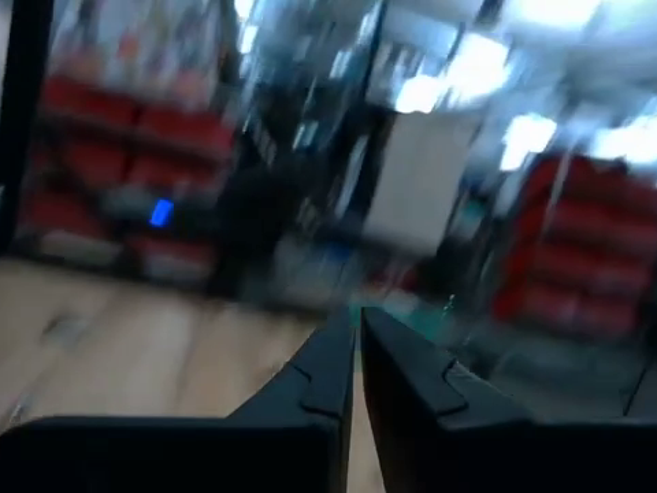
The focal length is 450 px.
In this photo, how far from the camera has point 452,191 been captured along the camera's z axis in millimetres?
881

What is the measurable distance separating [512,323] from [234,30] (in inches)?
98.36

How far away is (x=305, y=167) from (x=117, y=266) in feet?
1.189

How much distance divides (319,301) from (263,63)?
1788 mm

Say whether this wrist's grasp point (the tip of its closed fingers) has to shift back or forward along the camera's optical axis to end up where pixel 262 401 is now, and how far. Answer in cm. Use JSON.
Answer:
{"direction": "back", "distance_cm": 4.6}

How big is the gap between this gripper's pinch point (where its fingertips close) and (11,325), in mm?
538

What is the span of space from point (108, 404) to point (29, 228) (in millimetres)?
478

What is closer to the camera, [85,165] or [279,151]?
[279,151]

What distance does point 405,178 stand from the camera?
2.840 feet

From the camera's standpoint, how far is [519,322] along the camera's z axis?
300.9 cm

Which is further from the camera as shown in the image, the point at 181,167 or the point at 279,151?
the point at 181,167

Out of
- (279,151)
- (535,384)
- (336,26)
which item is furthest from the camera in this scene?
(535,384)

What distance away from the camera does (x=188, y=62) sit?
234.2cm

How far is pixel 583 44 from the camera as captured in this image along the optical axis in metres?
2.284

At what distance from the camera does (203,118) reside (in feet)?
7.921

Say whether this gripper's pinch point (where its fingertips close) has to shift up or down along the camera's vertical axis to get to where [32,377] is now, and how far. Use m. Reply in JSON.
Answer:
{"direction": "down", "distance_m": 0.107}

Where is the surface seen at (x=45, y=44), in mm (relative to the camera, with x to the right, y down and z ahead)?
(-409, -292, 622)

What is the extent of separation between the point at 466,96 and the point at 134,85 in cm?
175.9

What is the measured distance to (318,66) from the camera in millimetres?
2255

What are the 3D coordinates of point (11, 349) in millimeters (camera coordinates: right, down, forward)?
(-330, 108, 444)

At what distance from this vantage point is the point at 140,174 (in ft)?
8.192

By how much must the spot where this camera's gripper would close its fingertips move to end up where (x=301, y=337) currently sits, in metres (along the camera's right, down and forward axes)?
(-0.049, 0.127, 0.603)

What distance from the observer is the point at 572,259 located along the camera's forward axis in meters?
2.559

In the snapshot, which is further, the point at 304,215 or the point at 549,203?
the point at 549,203

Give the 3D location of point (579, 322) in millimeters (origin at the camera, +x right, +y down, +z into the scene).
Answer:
(1457, 442, 2634)

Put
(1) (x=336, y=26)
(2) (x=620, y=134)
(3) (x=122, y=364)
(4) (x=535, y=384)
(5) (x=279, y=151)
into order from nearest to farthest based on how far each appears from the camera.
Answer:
(3) (x=122, y=364) < (5) (x=279, y=151) < (1) (x=336, y=26) < (2) (x=620, y=134) < (4) (x=535, y=384)

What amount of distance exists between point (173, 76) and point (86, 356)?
2.219m
